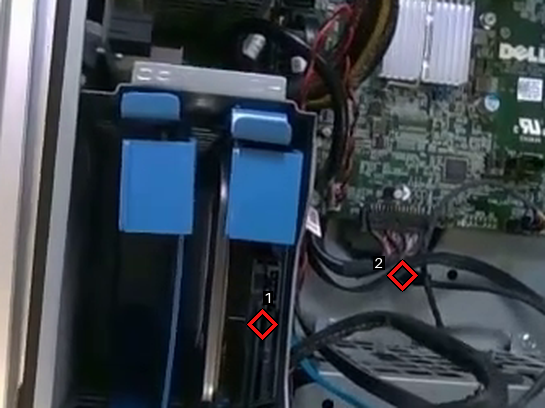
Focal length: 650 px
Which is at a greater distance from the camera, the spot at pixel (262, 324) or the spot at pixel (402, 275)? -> the spot at pixel (402, 275)
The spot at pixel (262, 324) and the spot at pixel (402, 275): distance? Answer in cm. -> about 16.1 centimeters
